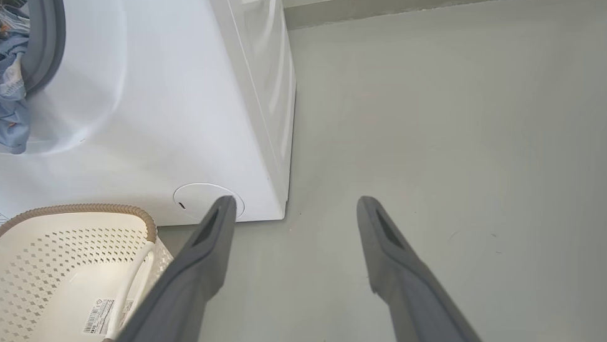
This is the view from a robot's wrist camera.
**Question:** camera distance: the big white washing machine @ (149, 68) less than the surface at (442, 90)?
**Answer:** yes

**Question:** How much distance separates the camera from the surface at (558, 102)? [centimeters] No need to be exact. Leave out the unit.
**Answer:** 58

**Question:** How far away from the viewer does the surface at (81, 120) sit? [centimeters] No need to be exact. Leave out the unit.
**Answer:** 35

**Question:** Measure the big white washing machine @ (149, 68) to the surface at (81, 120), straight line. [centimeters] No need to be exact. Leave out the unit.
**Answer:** 14

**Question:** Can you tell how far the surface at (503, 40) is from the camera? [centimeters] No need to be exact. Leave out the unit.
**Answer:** 72

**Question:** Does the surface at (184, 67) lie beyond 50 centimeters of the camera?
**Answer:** no

